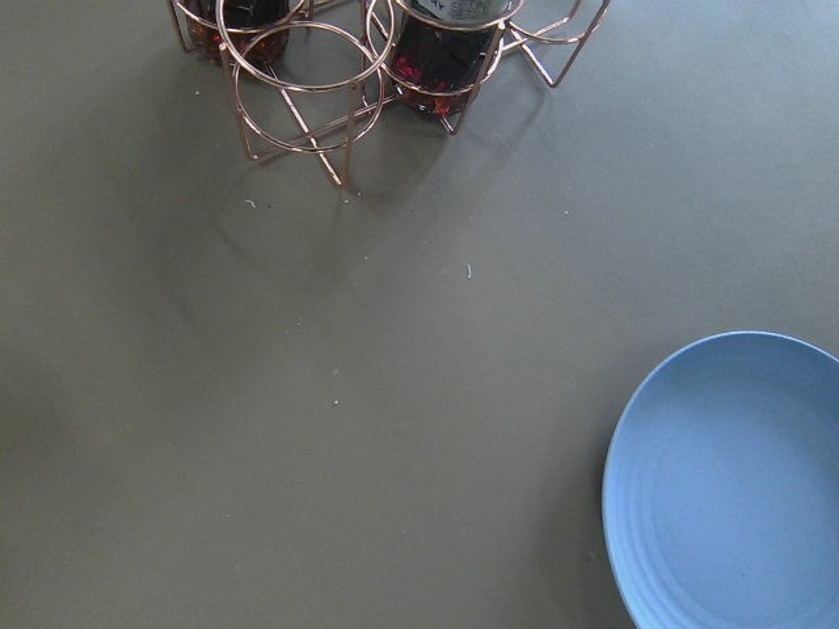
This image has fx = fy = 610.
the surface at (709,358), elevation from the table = 0.019 m.
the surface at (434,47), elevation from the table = 0.061 m.
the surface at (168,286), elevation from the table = 0.000 m.
